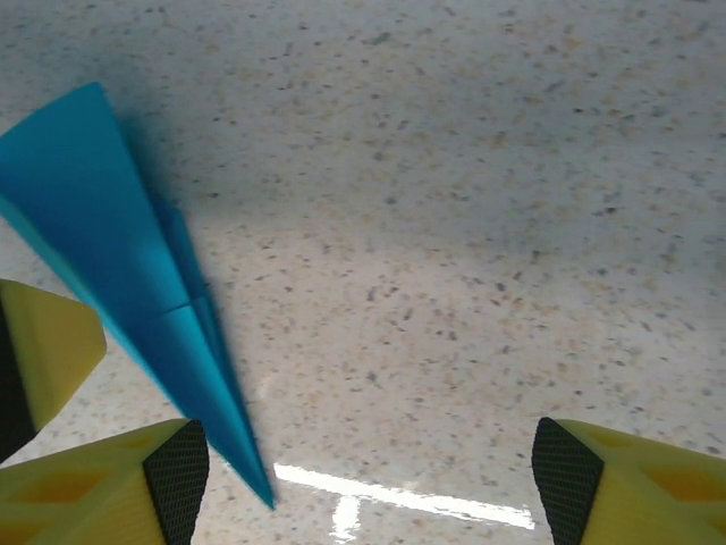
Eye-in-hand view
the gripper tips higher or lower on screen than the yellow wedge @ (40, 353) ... Lower
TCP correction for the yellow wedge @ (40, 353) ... 7.8 centimeters to the left, 1.0 centimeters up
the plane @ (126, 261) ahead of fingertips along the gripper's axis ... 9.9 centimeters
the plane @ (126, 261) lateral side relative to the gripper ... Left
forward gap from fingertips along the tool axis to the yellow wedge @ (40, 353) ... 1.7 centimeters
